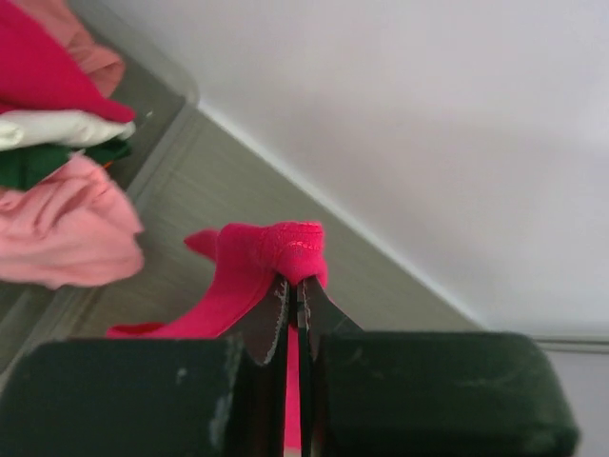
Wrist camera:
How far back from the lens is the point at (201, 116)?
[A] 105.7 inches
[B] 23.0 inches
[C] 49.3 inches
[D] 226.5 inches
[B]
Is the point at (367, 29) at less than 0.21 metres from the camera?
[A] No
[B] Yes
[A]
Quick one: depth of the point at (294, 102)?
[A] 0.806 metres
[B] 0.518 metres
[B]
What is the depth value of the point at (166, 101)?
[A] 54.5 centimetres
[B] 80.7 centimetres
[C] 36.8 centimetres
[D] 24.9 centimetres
[A]
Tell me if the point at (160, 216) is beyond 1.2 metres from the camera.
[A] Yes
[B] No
[B]
